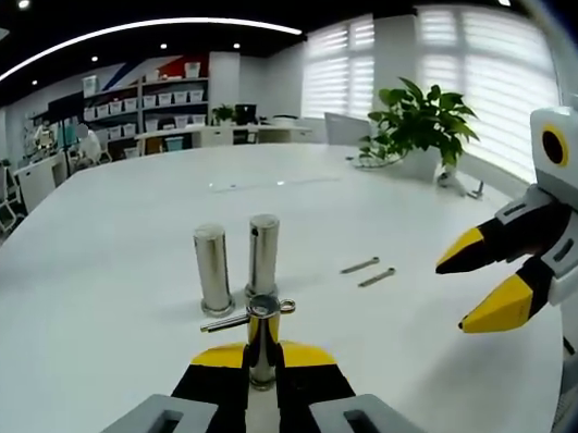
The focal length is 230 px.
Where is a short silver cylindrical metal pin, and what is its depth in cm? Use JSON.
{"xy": [210, 236], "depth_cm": 13.4}
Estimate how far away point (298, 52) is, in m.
3.266
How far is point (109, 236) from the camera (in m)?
0.258
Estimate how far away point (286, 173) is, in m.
0.523
